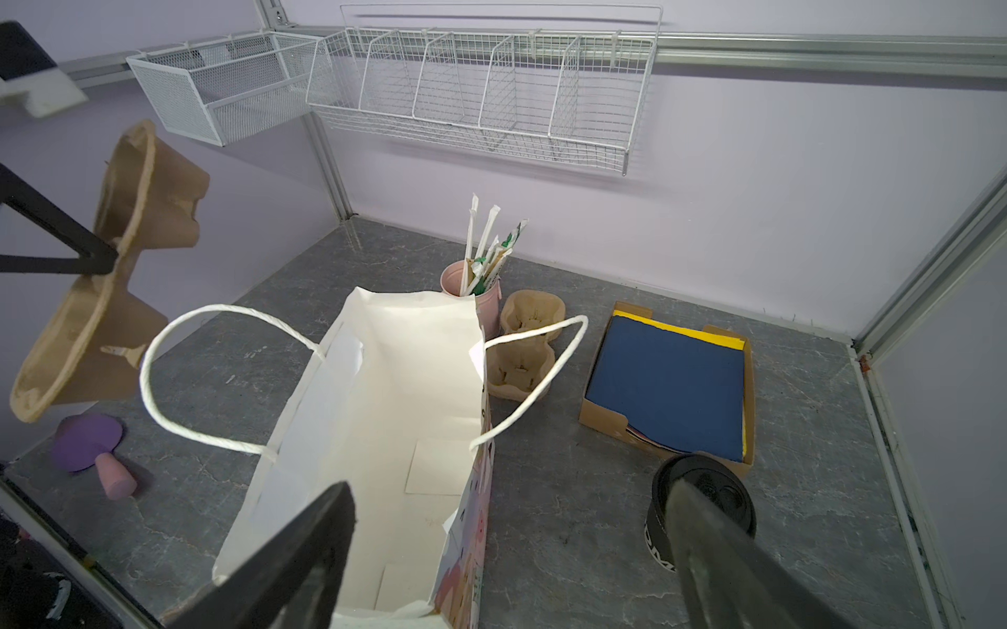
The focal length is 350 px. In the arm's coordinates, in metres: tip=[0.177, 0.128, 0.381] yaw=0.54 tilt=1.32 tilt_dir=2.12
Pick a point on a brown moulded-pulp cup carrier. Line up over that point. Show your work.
Brown moulded-pulp cup carrier: at (147, 213)
Going straight down, the gripper lands: below the picture
Error right in the picture: about -0.263 m
Error up in the picture: about 0.201 m
Picture right, in the arm's axes = (cos(yaw), sin(yaw)) = (cos(0.54), sin(0.54)) = (0.858, 0.514)
Picture up, in the arm's axes = (-sin(yaw), cos(yaw)) = (-0.514, 0.858)
Move = error right * picture right + error up * picture up = -0.263 * (0.858, 0.514) + 0.201 * (-0.514, 0.858) = (-0.329, 0.037) m
New position = tip + move = (0.177, 0.128) + (-0.329, 0.037) = (-0.152, 0.165) m
Distance to move = sqrt((-0.329)^2 + 0.037^2) = 0.331 m
Already lined up (within 0.02 m)? 0.331 >= 0.02, so no
